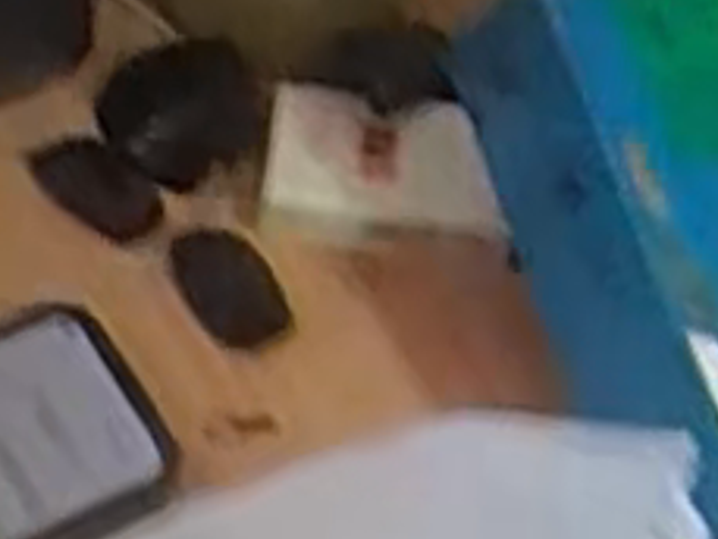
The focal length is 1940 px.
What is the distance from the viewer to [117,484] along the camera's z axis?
617mm

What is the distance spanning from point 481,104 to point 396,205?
0.08 meters

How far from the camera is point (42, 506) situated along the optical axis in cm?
61.4

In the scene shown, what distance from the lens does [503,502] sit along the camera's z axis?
50.1 centimetres

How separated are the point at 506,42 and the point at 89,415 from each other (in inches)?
7.08

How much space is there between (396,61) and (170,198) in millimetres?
94

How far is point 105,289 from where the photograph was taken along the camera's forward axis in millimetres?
674

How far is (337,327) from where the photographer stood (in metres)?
0.67

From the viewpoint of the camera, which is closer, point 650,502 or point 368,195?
point 650,502

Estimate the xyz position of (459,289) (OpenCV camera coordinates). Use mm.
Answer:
(34, 7, 676)

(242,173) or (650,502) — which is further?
(242,173)

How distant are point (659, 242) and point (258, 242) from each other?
166mm

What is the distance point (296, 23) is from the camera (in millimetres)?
724

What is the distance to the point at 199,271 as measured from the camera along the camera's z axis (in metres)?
0.68

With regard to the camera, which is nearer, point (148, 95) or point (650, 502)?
point (650, 502)

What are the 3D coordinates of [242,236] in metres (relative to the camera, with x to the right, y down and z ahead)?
(-0.041, -0.012, 0.684)

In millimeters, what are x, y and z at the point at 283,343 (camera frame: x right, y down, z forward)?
(-26, 25, 666)

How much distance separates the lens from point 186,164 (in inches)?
27.88

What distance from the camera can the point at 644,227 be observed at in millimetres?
567

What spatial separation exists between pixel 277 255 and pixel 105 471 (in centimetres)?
10.9
